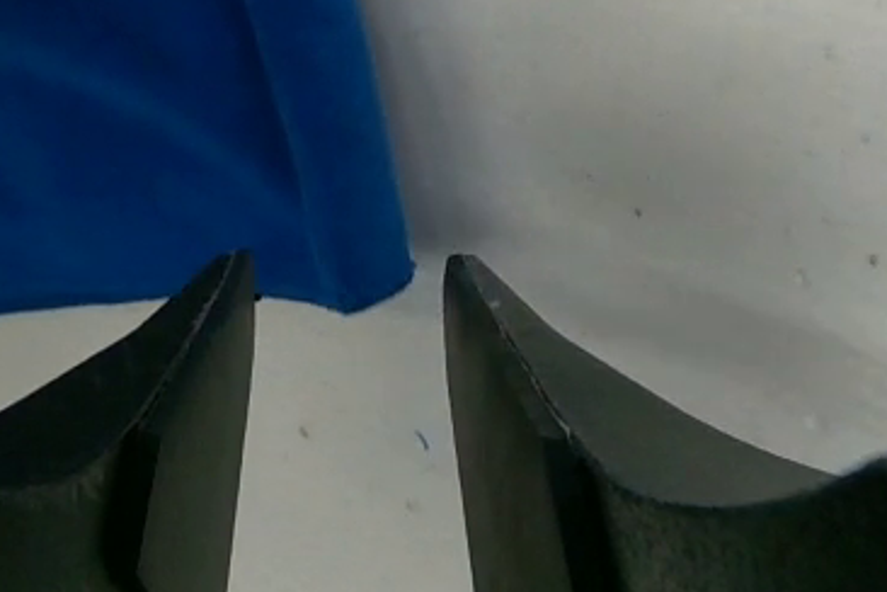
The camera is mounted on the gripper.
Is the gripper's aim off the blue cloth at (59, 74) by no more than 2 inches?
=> no
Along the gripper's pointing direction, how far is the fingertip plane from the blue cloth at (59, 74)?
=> Approx. 86 millimeters.
